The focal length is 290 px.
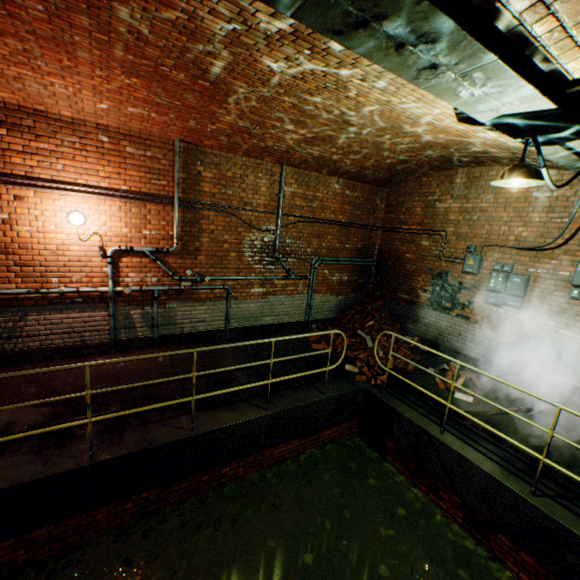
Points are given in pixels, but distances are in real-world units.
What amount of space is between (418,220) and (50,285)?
7.96 metres

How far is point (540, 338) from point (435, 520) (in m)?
3.66

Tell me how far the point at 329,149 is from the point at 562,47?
4.13 meters

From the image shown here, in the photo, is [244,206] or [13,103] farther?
[244,206]

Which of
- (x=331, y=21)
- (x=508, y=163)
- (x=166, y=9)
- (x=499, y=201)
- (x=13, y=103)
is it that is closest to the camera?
(x=331, y=21)

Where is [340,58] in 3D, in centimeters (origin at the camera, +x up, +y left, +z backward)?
(199, -43, -249)

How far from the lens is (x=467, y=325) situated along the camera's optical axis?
6.52 meters

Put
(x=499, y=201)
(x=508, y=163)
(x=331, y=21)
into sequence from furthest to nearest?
(x=499, y=201) → (x=508, y=163) → (x=331, y=21)

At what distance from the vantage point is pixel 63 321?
5.06m

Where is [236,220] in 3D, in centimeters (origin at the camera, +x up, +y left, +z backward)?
(150, 114, -626)

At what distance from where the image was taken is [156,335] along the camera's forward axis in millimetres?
5836

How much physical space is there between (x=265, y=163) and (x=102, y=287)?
13.4ft

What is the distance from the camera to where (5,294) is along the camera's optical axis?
4.53 m

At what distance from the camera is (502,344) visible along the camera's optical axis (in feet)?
19.0

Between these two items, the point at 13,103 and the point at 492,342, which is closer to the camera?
the point at 13,103

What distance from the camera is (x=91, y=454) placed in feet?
12.0

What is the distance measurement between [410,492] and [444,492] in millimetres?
576

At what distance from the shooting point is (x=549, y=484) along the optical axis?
400 centimetres

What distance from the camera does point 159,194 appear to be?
539 centimetres

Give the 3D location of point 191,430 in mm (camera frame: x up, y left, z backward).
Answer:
(-2107, 1470, -4336)

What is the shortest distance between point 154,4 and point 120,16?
1.73 feet

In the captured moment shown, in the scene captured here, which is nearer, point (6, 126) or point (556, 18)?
point (556, 18)

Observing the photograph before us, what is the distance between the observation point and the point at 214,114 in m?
4.51
